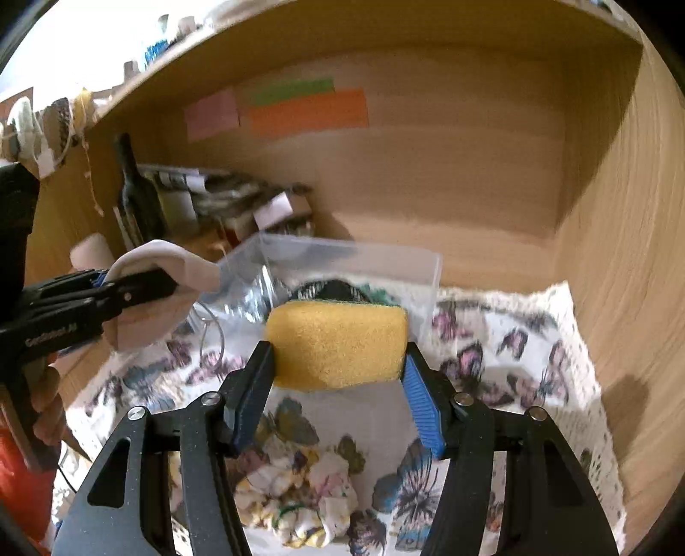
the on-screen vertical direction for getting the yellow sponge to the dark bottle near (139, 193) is up
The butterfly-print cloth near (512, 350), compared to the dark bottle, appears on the right side in the image.
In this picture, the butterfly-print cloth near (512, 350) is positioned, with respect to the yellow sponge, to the right.
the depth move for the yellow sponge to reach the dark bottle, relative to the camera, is farther
